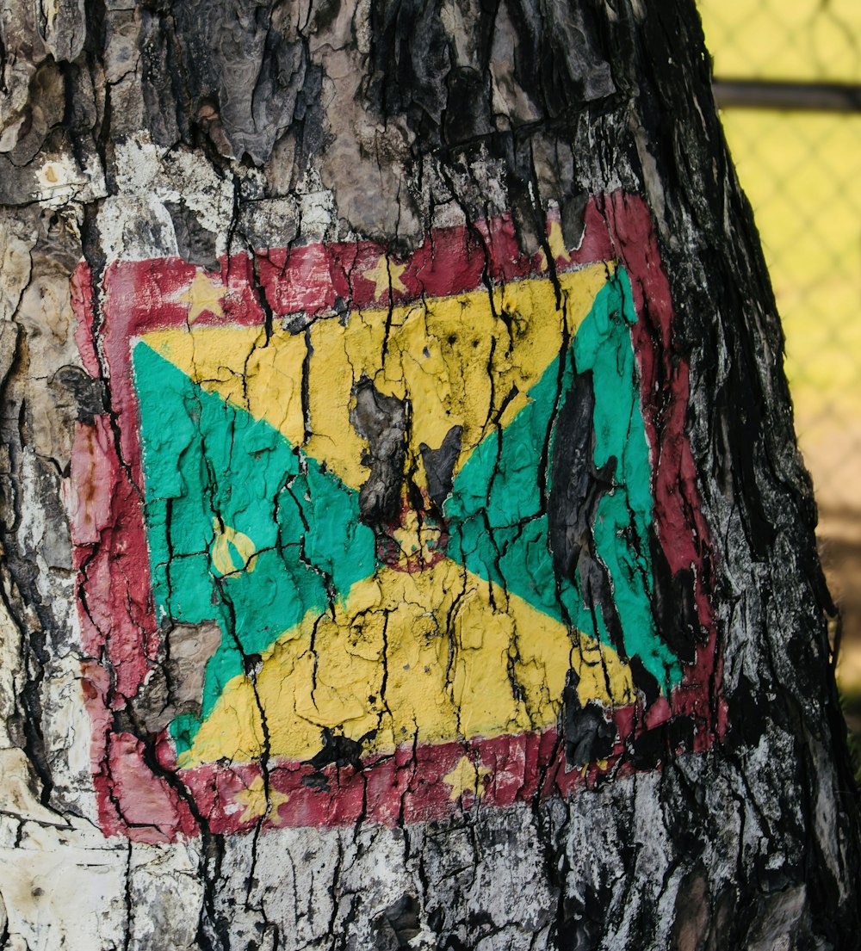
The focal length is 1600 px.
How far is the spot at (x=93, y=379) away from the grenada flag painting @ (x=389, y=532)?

8.5 inches

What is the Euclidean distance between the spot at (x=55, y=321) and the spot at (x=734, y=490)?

19.5 inches

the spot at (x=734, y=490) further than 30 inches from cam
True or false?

true

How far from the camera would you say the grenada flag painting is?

41.6 inches

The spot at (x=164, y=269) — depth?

40.7 inches

